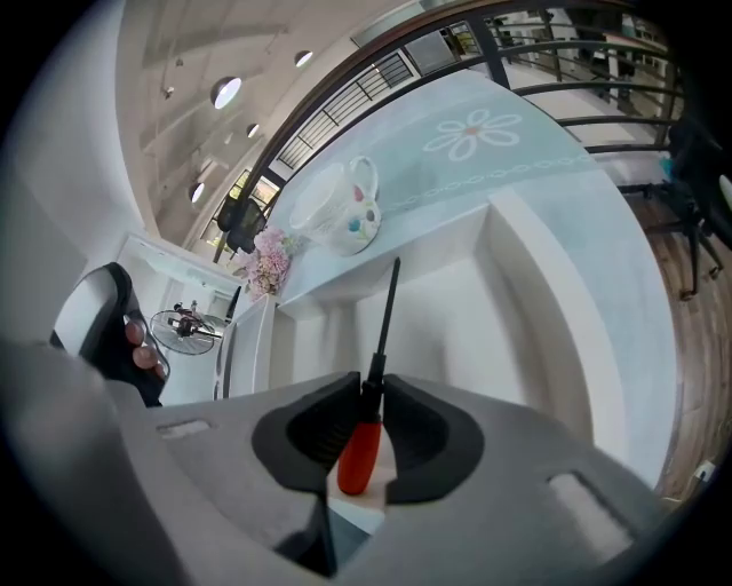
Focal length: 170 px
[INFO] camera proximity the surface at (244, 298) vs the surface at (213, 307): surface at (244, 298)
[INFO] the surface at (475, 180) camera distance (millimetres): 154
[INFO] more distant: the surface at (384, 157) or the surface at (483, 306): surface at (384, 157)
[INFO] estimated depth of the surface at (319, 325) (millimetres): 206
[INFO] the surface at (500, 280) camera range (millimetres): 110
